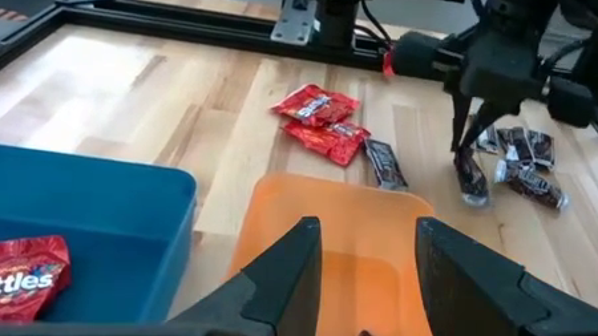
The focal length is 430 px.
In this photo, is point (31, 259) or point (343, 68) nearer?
point (31, 259)

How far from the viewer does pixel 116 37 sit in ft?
1.918

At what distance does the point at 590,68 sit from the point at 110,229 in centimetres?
61.0

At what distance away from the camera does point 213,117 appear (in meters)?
0.471

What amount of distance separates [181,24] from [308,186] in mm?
394

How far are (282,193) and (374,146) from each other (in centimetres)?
16.2

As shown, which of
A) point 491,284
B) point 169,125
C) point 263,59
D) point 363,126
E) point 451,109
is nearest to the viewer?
point 491,284

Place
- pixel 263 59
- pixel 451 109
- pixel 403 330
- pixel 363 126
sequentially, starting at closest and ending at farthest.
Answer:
pixel 403 330, pixel 363 126, pixel 451 109, pixel 263 59

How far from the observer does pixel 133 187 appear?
12.29 inches

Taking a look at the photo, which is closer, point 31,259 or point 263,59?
point 31,259

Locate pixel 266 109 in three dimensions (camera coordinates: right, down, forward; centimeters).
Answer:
(-3.6, -6.6, 49.2)

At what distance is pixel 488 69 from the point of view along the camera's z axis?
0.322 m

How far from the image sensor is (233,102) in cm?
49.5

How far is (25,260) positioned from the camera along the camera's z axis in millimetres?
297

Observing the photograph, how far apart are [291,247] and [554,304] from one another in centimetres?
4.7

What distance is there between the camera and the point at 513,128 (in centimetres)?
49.4

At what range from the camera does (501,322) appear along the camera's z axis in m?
0.061

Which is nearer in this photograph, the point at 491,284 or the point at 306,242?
the point at 491,284

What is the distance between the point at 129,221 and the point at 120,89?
21.9 cm

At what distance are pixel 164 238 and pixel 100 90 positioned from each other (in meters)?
0.235

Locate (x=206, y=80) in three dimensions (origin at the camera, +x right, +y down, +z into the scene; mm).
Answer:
(-110, -106, 527)

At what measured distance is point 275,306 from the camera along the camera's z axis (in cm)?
6.4

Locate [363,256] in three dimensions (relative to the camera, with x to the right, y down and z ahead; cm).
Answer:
(5.2, 7.1, 34.3)
